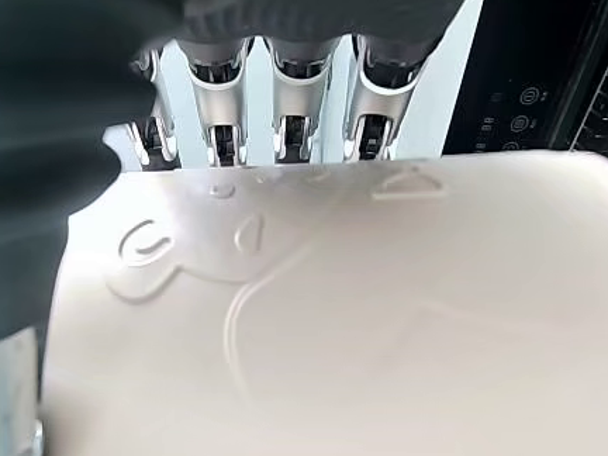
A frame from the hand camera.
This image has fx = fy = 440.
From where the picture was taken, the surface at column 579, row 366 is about 76 millimetres away.
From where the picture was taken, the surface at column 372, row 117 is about 134 millimetres away.
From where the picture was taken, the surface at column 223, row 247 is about 88 millimetres away.
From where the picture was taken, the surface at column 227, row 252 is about 87 millimetres away.
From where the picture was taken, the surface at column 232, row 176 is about 97 millimetres away.
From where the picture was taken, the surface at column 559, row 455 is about 71 millimetres away.
